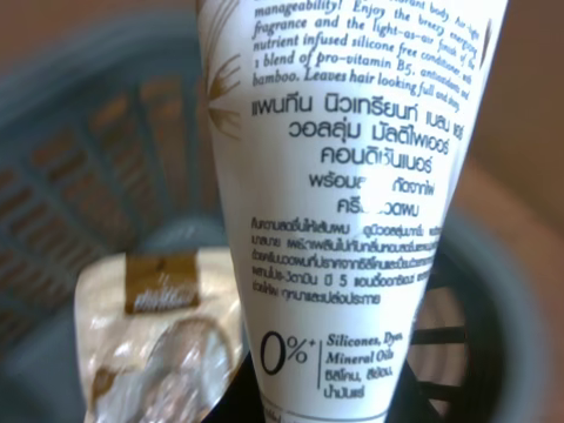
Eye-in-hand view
(1) Need depth of point column 311, row 25 from the camera. Round it.
Solution: 6 cm
(2) Need depth of point column 195, row 81 from the camera. Round it.
Solution: 26 cm
(3) Need depth of point column 163, row 232 from the camera. Round it.
Solution: 42 cm
